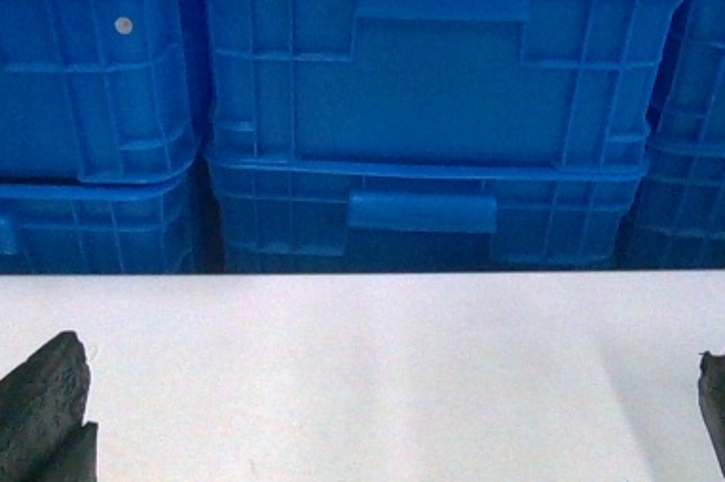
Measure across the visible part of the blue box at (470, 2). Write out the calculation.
Real span ~ 29.2 cm
Edge pixels: (207, 2), (678, 2)
Apparent span = 678 - 207 = 471 px
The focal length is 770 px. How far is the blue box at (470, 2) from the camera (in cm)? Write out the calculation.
Depth = focal length * real span / apparent span = 770 * 29.2 / 471 = 47.7 cm
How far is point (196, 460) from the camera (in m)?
0.389
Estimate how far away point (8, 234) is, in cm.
50.6
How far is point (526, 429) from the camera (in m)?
0.408
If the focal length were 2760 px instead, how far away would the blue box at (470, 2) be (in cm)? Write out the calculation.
Depth = focal length * real span / apparent span = 2760 * 29.2 / 471 = 171.1 cm
